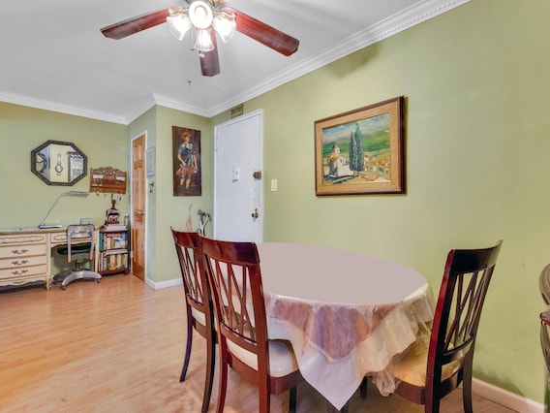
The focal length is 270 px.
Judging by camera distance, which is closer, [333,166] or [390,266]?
[390,266]

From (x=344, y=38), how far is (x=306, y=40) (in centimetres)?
31

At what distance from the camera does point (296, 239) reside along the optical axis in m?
2.74

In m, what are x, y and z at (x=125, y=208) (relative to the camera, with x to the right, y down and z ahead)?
(-2.45, 0.04, 4.38)

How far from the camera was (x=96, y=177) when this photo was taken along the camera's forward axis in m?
4.10

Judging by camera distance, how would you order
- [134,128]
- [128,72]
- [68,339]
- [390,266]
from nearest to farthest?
[390,266]
[68,339]
[128,72]
[134,128]

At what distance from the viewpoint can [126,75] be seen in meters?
2.86

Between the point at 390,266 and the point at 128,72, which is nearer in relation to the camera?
the point at 390,266

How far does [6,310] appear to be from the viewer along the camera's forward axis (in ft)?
9.01

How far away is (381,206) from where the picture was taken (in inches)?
82.1

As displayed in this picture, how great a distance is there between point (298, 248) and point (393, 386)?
3.92ft

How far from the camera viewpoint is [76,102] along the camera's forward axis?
3635mm

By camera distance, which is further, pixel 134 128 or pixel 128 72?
pixel 134 128

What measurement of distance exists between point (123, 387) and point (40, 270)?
8.66 feet

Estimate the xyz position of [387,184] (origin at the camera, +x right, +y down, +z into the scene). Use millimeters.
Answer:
(846, -164, 2030)

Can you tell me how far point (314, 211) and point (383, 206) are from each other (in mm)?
690

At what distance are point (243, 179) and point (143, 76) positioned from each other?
156 centimetres

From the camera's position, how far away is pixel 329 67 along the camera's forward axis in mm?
2447

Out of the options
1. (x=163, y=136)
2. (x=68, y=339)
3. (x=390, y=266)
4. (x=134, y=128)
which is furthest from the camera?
(x=134, y=128)

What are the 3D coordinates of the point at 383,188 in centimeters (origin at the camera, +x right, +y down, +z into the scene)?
(82, -14, 205)

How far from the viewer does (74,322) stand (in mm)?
2506

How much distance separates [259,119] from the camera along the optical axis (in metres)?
3.15

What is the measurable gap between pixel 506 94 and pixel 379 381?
168cm
